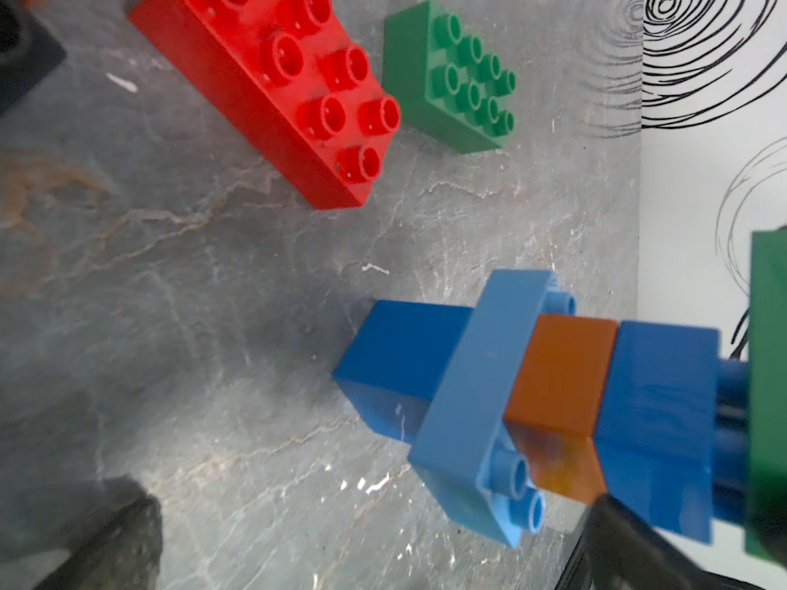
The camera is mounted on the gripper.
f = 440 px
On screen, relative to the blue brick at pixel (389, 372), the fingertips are lower.
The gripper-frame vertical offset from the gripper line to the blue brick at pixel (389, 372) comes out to 2 mm up.
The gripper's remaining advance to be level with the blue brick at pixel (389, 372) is 42 mm.
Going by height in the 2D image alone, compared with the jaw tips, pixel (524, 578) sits lower.
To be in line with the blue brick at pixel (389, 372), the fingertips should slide 6 mm right.
